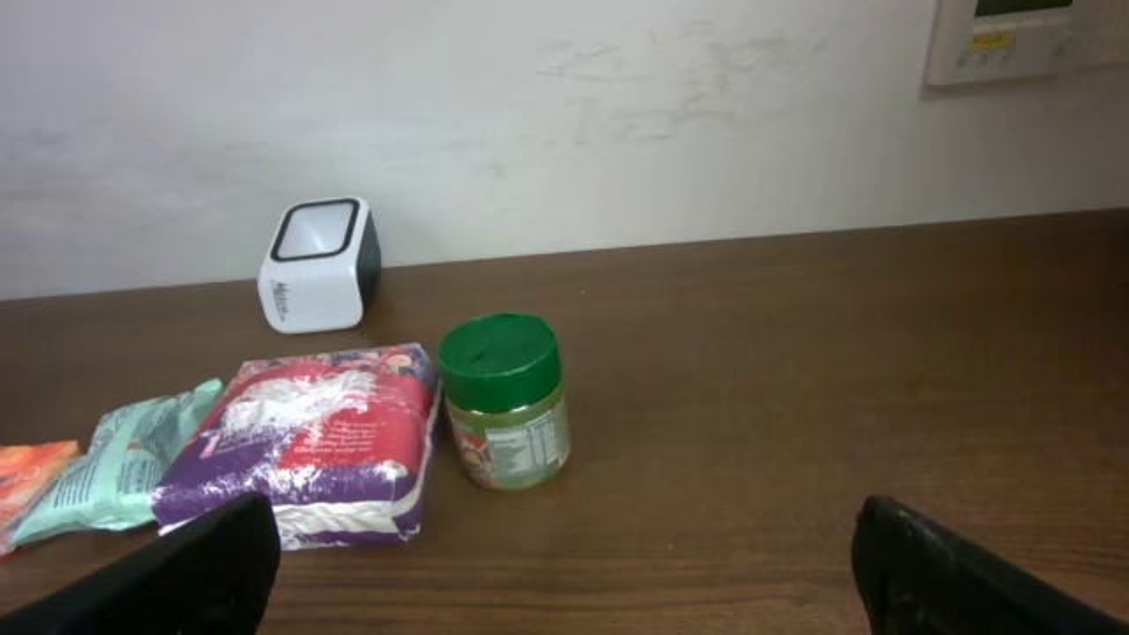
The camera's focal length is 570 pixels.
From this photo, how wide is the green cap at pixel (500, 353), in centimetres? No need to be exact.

6 centimetres.

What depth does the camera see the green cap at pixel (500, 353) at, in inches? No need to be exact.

12 inches.

